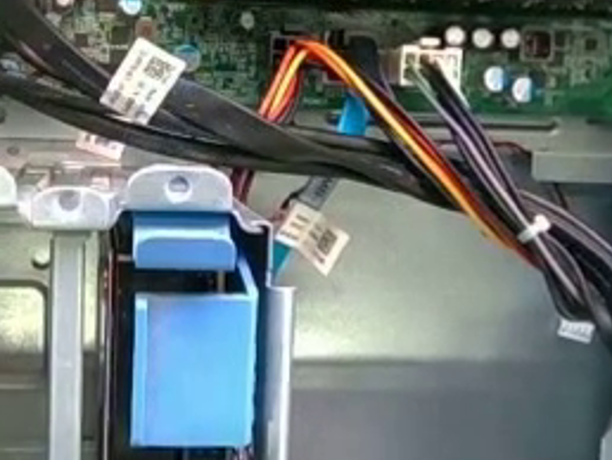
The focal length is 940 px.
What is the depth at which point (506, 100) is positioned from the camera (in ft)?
1.02

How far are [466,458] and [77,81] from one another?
20.1cm

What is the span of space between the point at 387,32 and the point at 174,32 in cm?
6.6

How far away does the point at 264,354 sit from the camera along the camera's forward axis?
0.558ft

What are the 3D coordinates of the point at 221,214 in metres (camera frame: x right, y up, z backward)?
(-0.014, 0.003, -0.157)

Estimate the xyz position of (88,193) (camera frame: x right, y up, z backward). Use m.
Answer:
(-0.035, 0.006, -0.150)

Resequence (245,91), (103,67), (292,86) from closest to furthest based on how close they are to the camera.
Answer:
(103,67)
(292,86)
(245,91)

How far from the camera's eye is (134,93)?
0.22 meters

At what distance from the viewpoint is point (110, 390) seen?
0.524ft

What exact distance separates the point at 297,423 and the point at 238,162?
0.12m

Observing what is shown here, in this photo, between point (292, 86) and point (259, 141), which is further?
point (292, 86)

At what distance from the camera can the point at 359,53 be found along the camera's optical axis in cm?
27.1

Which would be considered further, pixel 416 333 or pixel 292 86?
pixel 416 333

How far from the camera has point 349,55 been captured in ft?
0.90

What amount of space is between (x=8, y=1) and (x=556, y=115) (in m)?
0.18

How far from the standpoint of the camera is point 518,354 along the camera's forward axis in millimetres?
344

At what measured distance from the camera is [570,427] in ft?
1.15

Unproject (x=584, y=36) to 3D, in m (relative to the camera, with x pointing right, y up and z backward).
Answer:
(0.089, 0.063, -0.316)

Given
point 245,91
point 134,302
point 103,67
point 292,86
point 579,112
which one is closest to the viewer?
point 134,302

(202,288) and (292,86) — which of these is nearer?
(202,288)

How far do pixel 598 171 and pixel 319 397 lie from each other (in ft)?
0.40

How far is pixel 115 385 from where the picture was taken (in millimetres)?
160

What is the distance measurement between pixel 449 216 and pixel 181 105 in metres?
0.14
